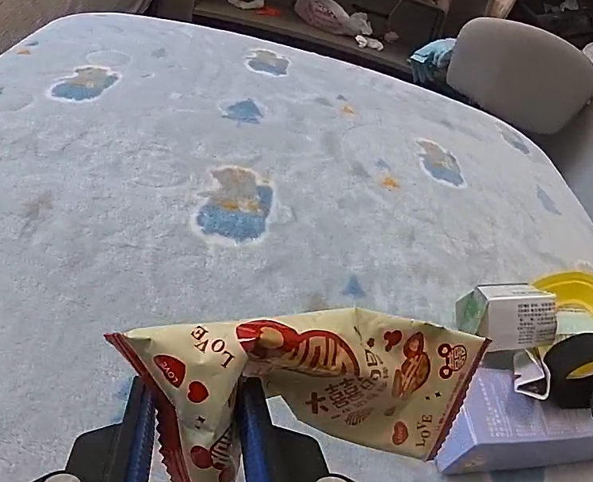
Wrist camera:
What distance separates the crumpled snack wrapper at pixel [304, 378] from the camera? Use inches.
4.9 in.

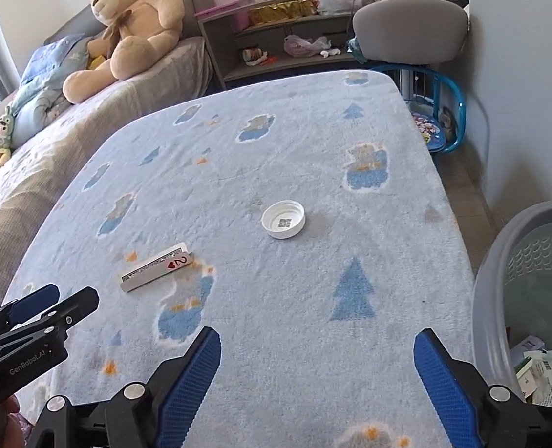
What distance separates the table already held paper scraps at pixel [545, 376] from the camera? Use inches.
8.3 in.

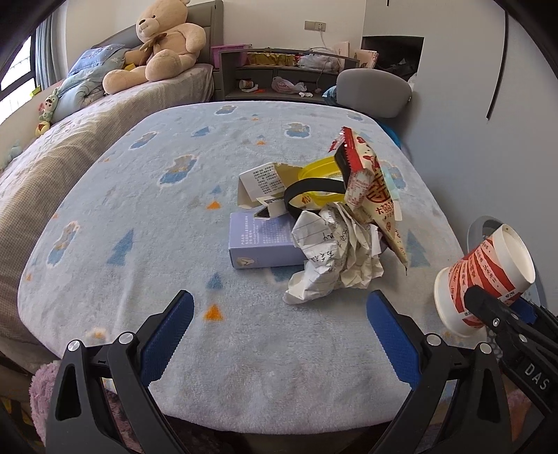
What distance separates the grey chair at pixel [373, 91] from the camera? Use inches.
27.0 in.

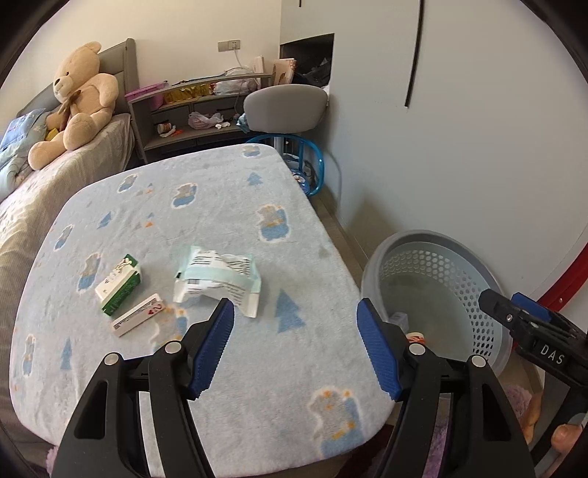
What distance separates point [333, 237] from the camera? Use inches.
38.7 in.

